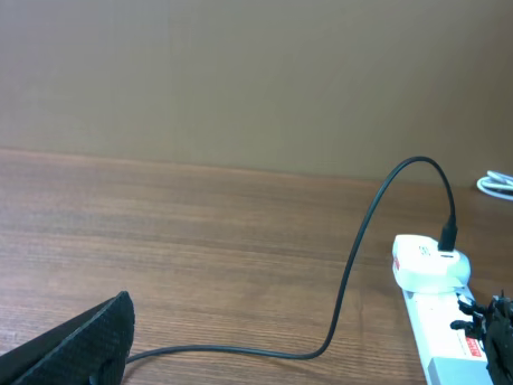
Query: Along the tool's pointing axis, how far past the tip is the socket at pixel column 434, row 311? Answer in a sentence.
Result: Measured along the approach axis, the fingertips are short of the socket at pixel column 434, row 311 by 0.177 meters.
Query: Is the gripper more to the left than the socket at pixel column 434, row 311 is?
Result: yep
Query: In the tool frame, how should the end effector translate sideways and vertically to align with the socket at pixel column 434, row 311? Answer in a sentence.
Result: The gripper should go 0.111 meters to the right and 0.169 meters down.
